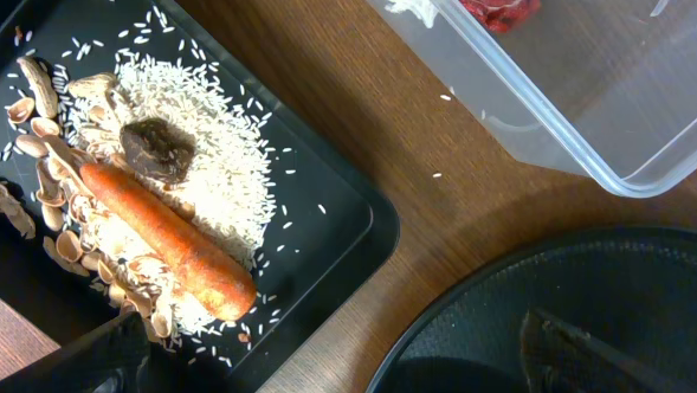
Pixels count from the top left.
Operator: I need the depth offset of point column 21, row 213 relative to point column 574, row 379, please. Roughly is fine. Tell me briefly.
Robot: Roughly 16 centimetres farther from the camera.
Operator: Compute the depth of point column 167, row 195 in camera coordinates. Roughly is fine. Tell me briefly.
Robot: Estimated at 23 centimetres.
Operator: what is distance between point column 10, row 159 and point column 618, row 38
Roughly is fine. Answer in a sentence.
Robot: It comes to 40 centimetres.
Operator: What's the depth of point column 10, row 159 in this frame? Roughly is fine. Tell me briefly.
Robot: 23 centimetres or so.
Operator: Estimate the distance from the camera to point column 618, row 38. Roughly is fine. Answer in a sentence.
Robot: The camera is 25 centimetres from point column 618, row 38.
